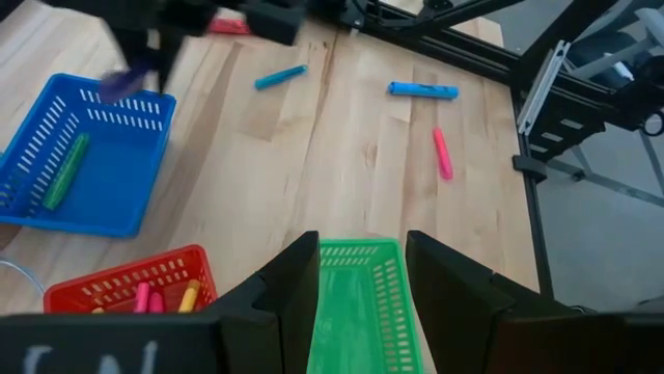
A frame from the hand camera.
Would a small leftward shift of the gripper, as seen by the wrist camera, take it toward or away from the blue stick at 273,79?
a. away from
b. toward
b. toward
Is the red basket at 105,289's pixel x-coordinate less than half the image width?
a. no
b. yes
b. yes
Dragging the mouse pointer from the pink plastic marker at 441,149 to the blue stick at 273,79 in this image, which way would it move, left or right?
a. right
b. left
b. left
